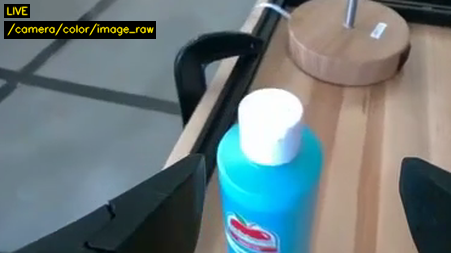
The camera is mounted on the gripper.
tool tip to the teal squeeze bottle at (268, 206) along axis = 5.2 cm
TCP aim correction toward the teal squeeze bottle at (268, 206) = Left 1.3 cm, then down 4.2 cm
